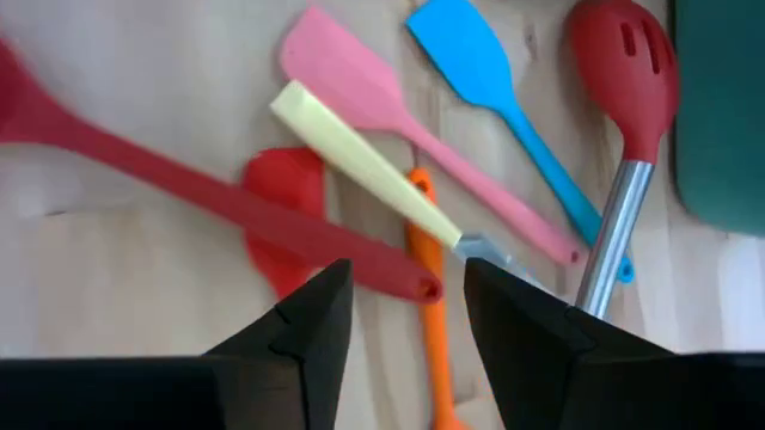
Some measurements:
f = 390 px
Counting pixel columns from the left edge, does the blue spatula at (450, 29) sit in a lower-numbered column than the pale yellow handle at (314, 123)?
no

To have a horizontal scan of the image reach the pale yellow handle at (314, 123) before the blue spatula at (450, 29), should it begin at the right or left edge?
left

